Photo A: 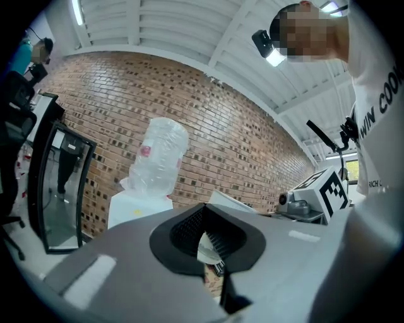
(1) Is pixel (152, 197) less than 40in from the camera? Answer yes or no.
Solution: Yes
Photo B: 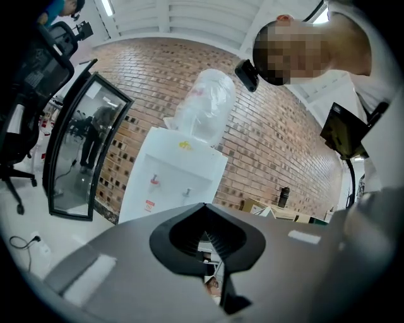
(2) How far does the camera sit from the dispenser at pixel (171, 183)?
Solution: 11.3in
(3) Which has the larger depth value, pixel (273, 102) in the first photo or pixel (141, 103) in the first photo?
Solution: Pixel (273, 102) in the first photo
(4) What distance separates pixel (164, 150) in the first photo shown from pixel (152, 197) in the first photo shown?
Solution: 9.7in
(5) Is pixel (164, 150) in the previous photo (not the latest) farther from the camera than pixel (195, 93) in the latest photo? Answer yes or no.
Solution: Yes
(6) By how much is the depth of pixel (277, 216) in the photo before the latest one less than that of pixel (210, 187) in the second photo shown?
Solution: 7.5in
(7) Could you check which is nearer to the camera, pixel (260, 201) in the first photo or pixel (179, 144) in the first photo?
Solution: Pixel (179, 144) in the first photo
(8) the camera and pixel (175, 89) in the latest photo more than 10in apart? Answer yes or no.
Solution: Yes
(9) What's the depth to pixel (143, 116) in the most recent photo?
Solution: 26.8in
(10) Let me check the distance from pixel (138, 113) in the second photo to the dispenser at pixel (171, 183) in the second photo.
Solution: 30.1in
